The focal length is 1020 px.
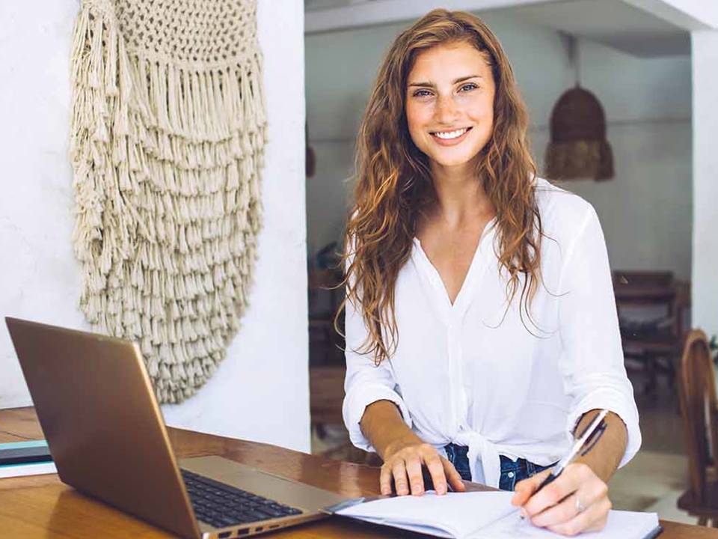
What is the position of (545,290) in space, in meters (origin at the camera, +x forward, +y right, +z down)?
(1.59, 0.29, 0.03)

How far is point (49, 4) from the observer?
187 centimetres

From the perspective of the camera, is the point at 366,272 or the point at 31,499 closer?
the point at 31,499

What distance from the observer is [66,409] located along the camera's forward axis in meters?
1.24

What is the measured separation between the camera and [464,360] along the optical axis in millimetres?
1641

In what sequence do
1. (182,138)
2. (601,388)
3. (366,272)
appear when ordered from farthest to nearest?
(182,138)
(366,272)
(601,388)

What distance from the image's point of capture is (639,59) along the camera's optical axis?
946 centimetres

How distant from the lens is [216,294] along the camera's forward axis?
2198 millimetres

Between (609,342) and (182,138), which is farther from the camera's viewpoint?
(182,138)

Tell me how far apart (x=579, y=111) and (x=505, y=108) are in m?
6.43

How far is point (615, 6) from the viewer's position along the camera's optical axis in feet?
22.3

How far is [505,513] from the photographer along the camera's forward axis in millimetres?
1167

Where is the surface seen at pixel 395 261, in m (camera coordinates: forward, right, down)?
(1.73, 0.06, -0.01)

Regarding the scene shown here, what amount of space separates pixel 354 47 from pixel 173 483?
324 inches

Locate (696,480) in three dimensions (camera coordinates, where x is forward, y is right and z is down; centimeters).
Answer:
(310, 104, 65)

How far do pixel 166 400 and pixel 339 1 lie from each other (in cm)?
346

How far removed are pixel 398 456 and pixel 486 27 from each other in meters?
0.75

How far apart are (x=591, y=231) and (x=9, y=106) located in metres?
1.03

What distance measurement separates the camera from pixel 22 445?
1533 millimetres

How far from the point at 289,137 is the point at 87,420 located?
128 centimetres

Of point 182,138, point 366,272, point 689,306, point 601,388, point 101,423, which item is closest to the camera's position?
point 101,423

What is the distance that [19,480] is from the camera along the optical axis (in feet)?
4.64

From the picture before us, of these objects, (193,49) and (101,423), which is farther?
(193,49)
